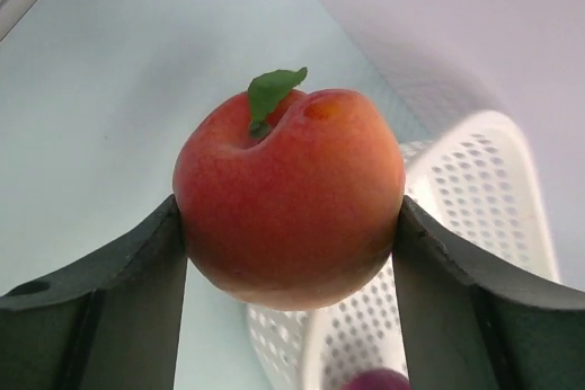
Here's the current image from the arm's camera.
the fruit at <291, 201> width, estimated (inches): 2.4
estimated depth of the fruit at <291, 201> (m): 0.106
